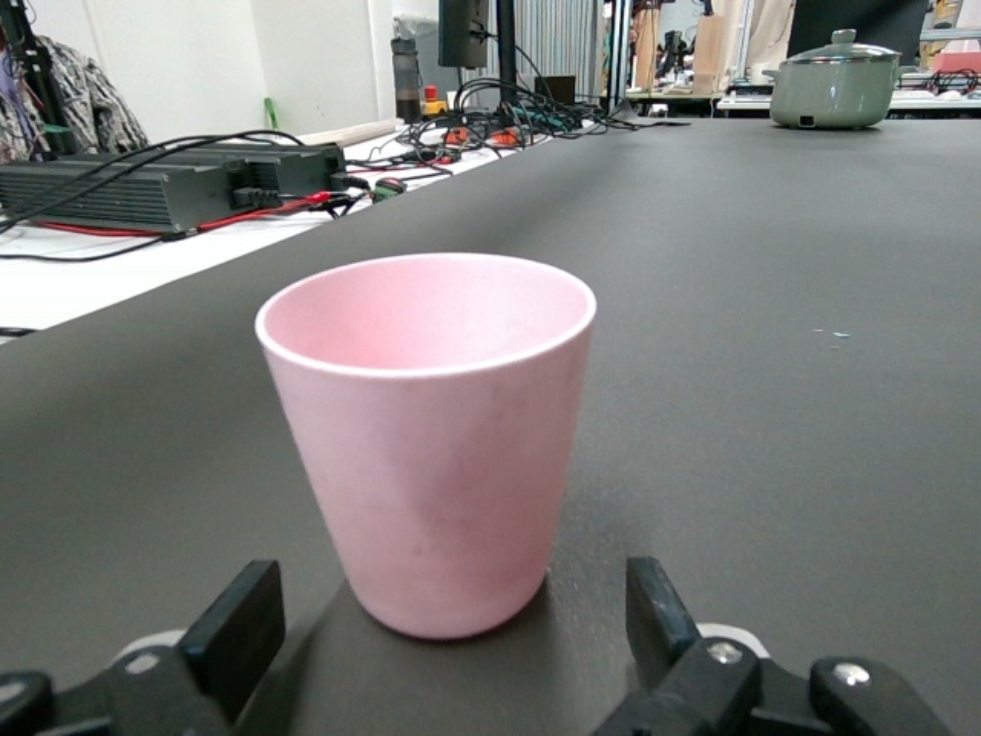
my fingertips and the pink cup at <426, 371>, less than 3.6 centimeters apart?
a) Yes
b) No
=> b)
